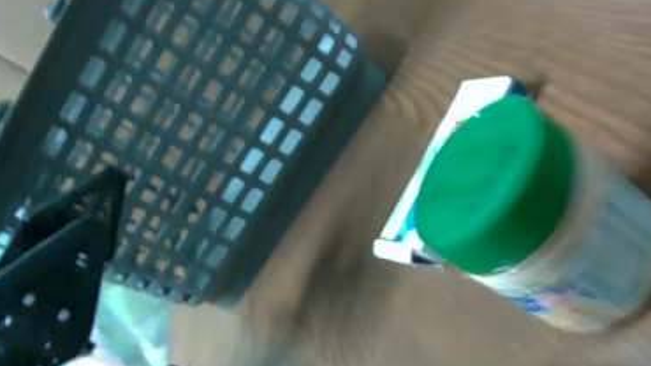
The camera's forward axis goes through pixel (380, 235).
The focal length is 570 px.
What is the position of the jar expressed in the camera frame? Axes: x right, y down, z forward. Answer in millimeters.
(51, -5, 188)
